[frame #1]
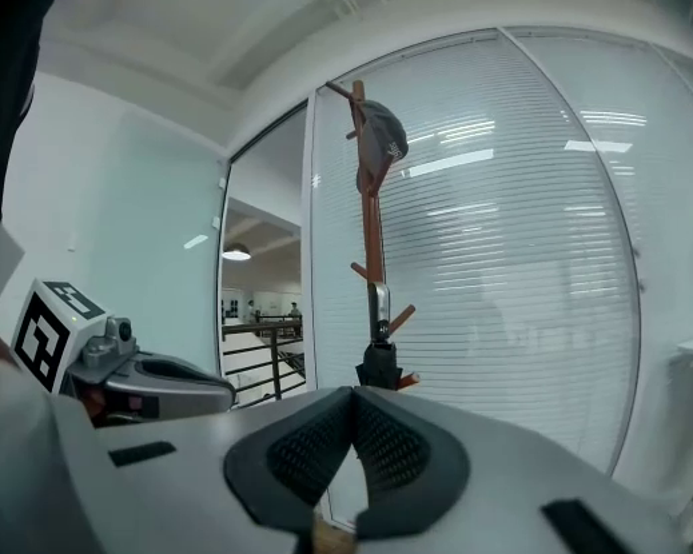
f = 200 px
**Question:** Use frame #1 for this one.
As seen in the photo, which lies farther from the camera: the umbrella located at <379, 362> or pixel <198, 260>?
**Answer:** Pixel <198, 260>

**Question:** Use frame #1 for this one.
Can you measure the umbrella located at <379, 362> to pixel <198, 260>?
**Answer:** 57.1 inches

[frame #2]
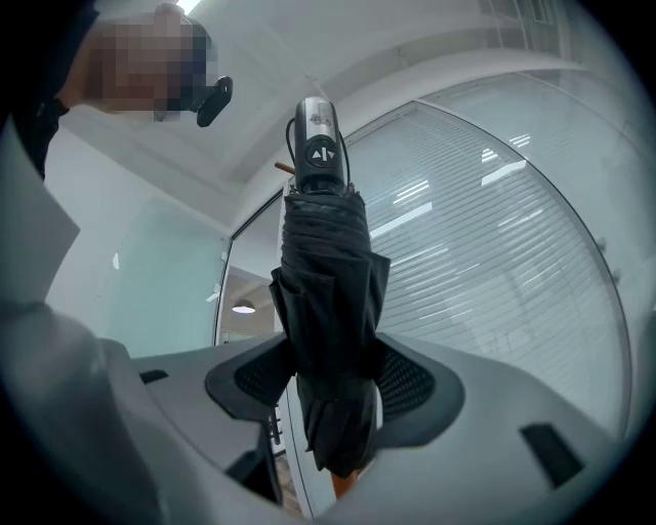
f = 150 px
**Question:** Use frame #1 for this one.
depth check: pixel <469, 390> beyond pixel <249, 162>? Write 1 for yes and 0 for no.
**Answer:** 0

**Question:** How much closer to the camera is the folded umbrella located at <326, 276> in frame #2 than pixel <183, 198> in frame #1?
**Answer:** 42.0 inches

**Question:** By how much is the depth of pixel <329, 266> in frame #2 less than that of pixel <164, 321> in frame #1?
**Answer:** 35.2 inches

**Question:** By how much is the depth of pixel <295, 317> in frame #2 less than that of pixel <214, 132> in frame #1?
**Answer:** 49.4 inches

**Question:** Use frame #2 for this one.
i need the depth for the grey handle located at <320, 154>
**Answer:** 3.8 inches

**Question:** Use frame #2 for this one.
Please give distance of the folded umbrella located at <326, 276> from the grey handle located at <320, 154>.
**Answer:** 3.3 inches

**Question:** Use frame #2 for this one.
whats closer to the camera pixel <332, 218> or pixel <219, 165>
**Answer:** Pixel <332, 218>

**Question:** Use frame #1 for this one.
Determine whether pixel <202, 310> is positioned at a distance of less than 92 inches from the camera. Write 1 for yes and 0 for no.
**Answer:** 1

